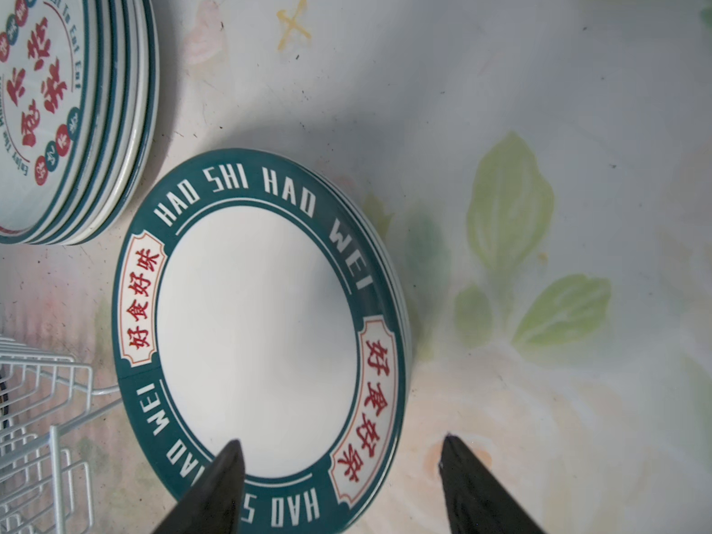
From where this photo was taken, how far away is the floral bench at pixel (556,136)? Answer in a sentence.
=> From where the picture was taken, the floral bench at pixel (556,136) is about 0.126 m away.
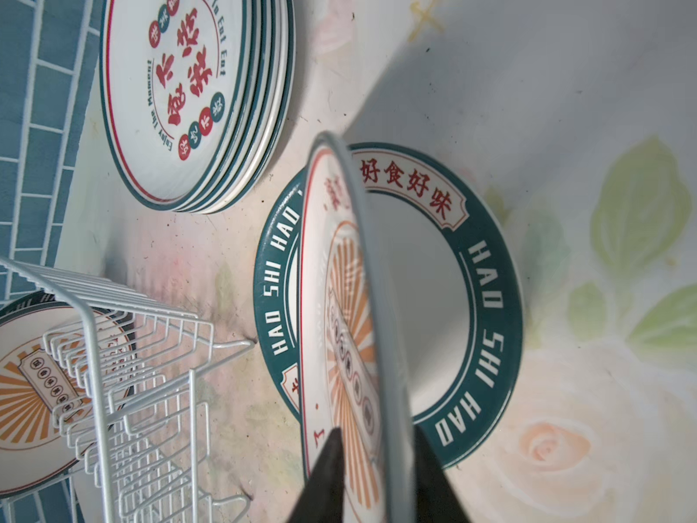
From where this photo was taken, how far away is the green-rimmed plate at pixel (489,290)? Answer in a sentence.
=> From where the picture was taken, the green-rimmed plate at pixel (489,290) is about 0.132 m away.
